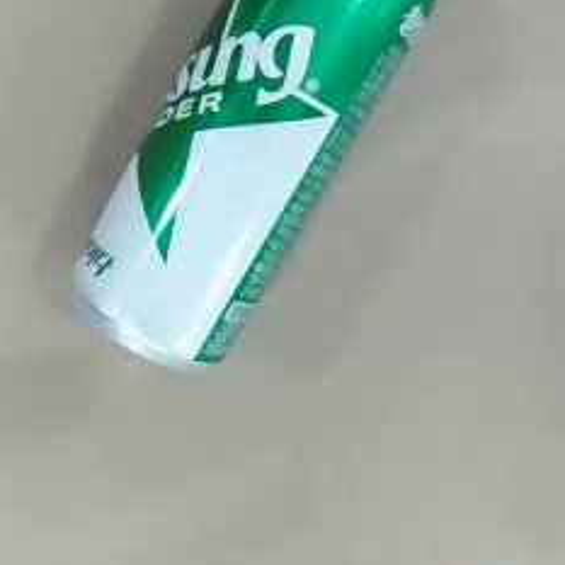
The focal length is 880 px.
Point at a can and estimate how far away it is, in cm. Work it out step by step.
Position in the image: (263, 112)
Edge pixels: (172, 87), (328, 180)
Size in the image = sqrt((328 - 172)^2 + (180 - 87)^2) = 182 px
Physical size: about 4.8 cm
Depth = focal length * physical size / size in the image = 880 * 4.8 / 182 = 23.2 cm
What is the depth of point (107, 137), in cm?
26.5
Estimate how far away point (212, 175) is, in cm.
22.3
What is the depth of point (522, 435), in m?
0.308
